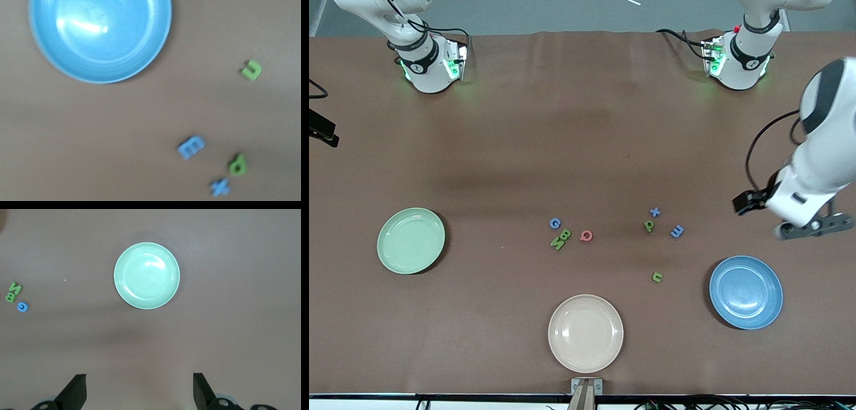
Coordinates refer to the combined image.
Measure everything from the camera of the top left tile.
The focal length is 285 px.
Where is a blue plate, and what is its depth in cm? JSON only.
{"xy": [99, 8], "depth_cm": 41.5}
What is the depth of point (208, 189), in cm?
47.2
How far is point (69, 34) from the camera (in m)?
0.423
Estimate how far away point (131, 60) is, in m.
0.420
